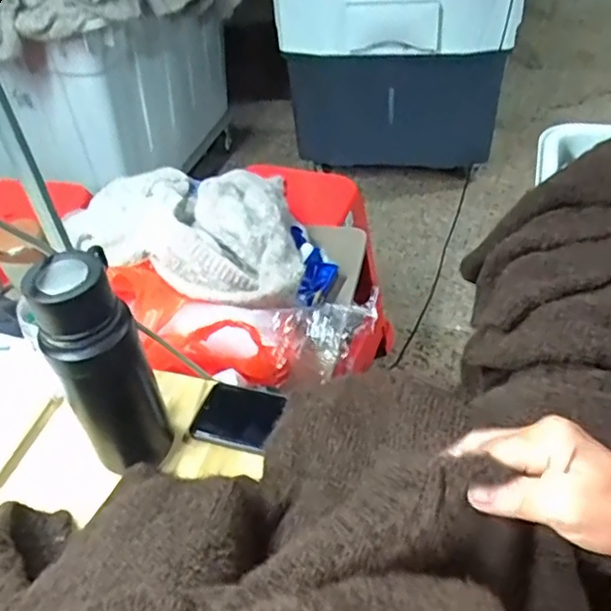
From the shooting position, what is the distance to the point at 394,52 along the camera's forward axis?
192.8 centimetres

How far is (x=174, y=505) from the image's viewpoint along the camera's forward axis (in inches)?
20.02

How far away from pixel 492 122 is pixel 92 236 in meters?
1.736

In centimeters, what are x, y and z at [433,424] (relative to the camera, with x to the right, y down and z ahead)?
(11.9, 11.1, 58.0)

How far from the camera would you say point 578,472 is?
0.318 metres

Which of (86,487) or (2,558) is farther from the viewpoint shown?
(86,487)

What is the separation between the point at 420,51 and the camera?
1914 mm

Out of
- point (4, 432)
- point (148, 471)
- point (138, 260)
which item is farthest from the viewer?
point (138, 260)

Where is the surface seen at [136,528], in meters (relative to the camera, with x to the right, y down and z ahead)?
(-0.131, 0.172, 0.482)

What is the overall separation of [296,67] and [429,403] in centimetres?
184.4

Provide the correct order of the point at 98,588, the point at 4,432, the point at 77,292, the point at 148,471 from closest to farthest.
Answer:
the point at 98,588, the point at 77,292, the point at 148,471, the point at 4,432

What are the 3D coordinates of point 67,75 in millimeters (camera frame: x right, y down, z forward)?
(-585, -564, 1531)

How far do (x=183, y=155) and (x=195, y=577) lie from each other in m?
1.613

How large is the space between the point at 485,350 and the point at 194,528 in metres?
0.387

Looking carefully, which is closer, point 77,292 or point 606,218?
point 77,292

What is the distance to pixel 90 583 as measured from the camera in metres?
0.444

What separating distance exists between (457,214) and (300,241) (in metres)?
0.994

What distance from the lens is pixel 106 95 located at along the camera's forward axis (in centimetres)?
158.7

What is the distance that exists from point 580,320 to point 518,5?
1333 millimetres

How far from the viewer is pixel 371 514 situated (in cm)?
35.1

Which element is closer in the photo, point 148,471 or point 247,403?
point 148,471

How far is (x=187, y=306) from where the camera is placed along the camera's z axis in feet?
2.839

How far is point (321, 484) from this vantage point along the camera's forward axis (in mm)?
556
